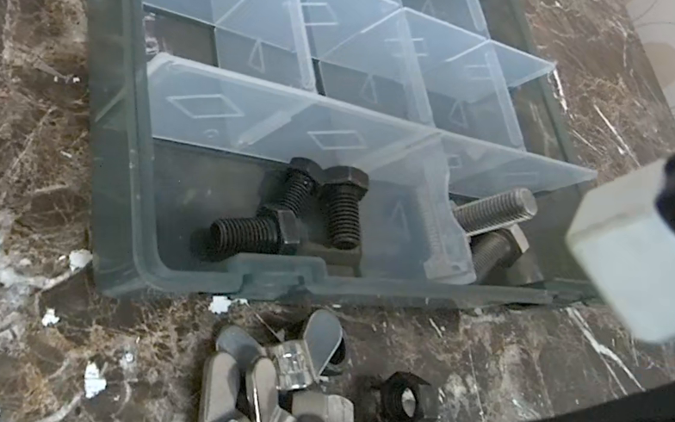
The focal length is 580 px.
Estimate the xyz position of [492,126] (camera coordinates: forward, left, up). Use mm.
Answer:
(350, -75, 44)

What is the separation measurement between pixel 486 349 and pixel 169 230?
20.4 centimetres

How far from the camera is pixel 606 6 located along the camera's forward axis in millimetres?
726

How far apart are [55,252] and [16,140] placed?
0.137 ft

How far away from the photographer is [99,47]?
0.209 m

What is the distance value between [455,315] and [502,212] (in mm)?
58

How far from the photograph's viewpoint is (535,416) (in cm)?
38.3

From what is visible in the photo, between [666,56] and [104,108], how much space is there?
77.9 centimetres

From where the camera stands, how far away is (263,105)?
224 millimetres

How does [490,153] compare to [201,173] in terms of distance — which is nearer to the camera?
[201,173]

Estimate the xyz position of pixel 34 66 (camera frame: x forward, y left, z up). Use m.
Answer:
(0.203, 0.117, 0.052)

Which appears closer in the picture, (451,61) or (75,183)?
(75,183)

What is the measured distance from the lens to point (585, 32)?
658 mm

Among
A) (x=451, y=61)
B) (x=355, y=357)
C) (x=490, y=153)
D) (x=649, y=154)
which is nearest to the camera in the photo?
(x=355, y=357)

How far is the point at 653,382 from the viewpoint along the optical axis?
1.635 feet

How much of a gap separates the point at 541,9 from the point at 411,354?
15.49 inches

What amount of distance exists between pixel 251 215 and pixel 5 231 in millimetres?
115

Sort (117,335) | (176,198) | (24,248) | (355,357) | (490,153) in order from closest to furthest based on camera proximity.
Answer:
(24,248), (117,335), (176,198), (355,357), (490,153)

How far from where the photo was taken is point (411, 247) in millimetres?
290

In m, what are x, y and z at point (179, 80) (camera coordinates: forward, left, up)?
(0.192, 0.053, 0.041)

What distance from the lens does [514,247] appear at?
37.4 cm

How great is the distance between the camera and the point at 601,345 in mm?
462
